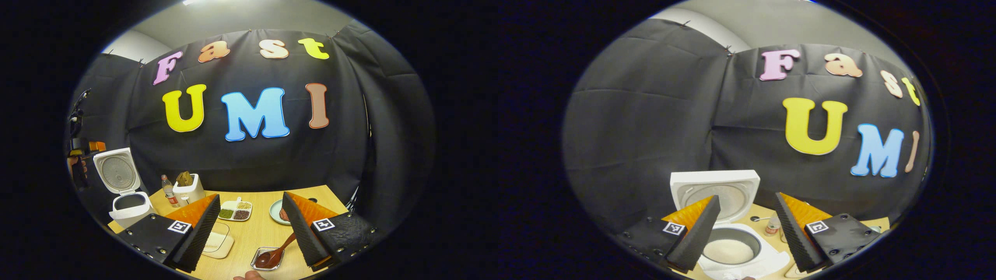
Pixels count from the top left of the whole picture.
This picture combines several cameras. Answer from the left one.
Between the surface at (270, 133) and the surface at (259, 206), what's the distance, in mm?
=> ~441 mm
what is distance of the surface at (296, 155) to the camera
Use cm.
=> ~68.1 cm
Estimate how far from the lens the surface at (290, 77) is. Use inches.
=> ~24.1 in
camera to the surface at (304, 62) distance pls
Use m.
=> ~0.588 m
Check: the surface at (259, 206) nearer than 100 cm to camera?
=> yes
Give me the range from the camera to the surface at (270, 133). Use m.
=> ~0.671 m
